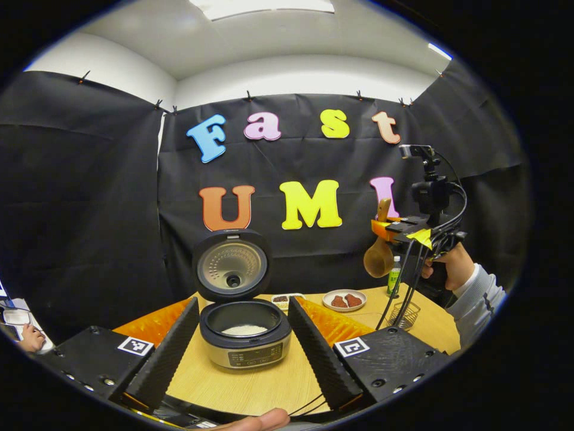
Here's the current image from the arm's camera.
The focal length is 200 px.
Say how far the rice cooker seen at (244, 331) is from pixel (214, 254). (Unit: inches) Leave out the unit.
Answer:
10.9
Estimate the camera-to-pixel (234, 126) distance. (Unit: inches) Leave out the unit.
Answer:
41.7
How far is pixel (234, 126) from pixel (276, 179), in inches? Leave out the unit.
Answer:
19.1
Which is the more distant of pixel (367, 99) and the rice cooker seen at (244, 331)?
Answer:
pixel (367, 99)
